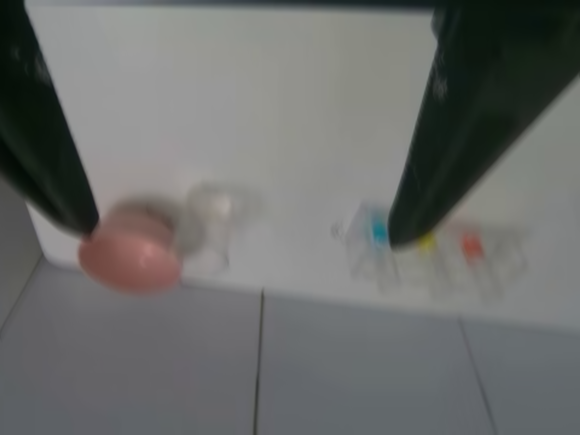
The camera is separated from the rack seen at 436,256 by 60.6 cm.
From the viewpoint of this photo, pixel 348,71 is 42.5 cm away.
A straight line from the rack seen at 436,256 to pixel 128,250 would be 47.7 cm long.
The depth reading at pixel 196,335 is 64.8 cm.
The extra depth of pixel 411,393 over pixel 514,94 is 59.1 cm.
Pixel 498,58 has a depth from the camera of 6.6 cm.
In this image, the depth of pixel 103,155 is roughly 49.7 cm.
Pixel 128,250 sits 60.8 cm from the camera.
